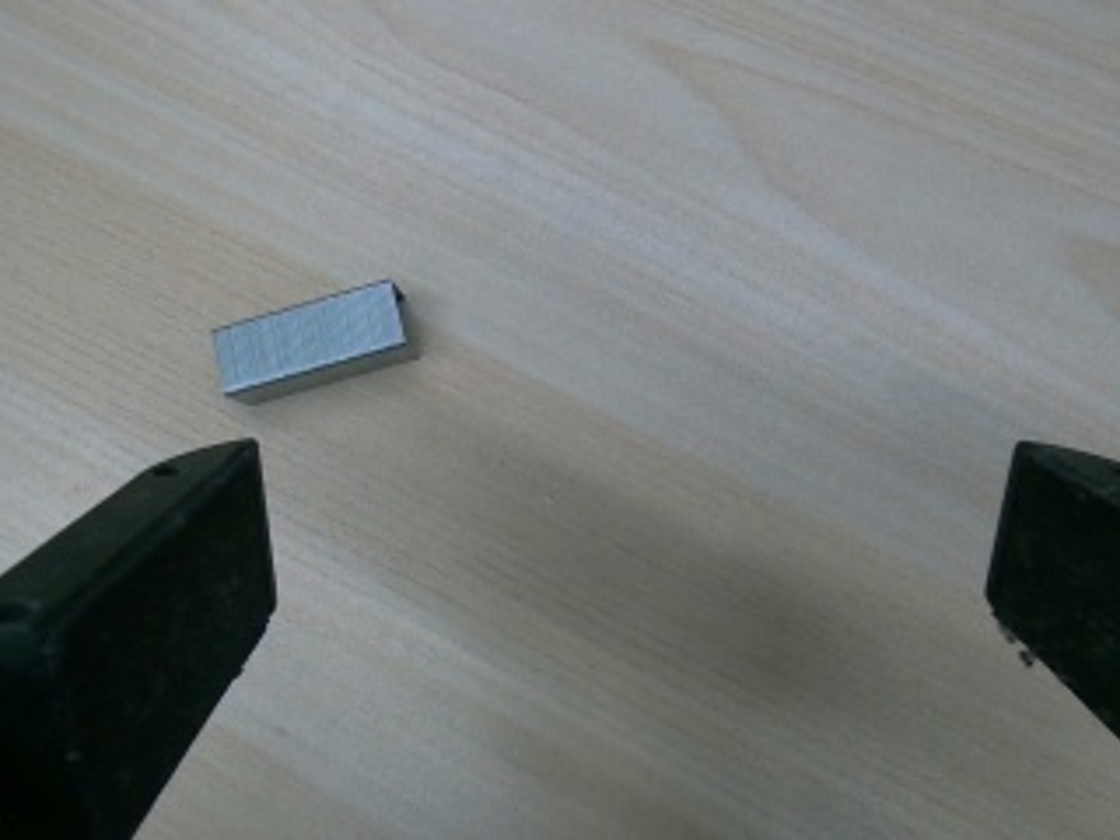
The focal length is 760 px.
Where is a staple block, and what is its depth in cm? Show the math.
Position in the image: (309, 337)
Opposite edges: (219, 369), (408, 316)
Apparent size = sqrt((408 - 219)^2 + (369 - 316)^2) = 196 px
Physical size ≈ 3.4 cm
Depth = focal length * physical size / apparent size = 760 * 3.4 / 196 = 13.2 cm
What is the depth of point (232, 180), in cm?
14.9
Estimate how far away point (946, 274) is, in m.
0.136
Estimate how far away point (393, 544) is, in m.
0.136
